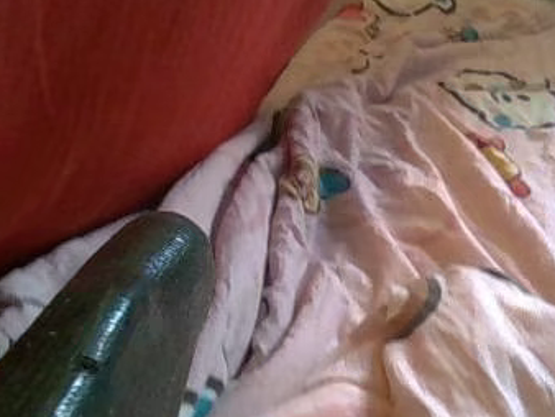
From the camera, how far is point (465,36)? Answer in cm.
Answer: 103.9
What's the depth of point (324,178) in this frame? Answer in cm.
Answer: 69.1
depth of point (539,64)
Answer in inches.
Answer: 39.7
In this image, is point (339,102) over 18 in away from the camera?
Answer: Yes.
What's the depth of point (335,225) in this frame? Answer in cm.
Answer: 64.0
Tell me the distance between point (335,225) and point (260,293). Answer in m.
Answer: 0.143
